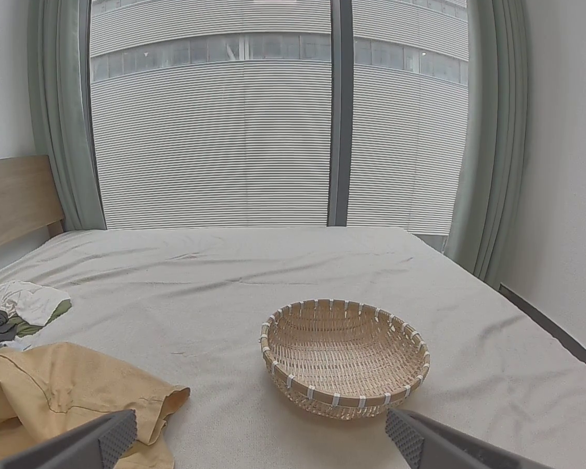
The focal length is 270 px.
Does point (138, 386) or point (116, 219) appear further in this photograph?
point (116, 219)

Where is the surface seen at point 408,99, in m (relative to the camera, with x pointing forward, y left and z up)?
(1.330, -0.607, 0.714)

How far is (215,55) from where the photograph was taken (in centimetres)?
128.7

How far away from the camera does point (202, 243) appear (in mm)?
1105

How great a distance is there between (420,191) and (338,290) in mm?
1016

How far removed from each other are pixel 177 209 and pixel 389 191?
3.846ft

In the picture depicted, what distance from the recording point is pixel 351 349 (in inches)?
19.51

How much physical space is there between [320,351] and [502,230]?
4.770 feet

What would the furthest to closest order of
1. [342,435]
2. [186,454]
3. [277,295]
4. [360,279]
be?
[360,279]
[277,295]
[342,435]
[186,454]

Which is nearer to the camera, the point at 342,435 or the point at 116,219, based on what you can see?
the point at 342,435

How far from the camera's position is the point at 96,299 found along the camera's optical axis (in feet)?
2.032

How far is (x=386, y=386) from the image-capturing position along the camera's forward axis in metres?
0.381

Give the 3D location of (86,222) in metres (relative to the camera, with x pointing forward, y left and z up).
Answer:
(1.307, 1.186, 0.112)

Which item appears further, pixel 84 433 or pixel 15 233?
pixel 15 233

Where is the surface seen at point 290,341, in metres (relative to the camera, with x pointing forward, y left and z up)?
(0.489, 0.002, -0.201)

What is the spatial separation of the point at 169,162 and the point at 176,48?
0.633 meters

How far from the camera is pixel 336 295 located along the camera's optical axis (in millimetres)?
701

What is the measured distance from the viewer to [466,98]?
4.358ft

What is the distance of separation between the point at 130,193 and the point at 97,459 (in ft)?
5.388

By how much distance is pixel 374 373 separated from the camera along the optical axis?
16.77 inches

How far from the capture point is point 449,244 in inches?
57.92

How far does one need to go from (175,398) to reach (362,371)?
1.052 ft

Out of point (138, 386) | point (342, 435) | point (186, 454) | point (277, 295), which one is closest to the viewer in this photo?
point (186, 454)
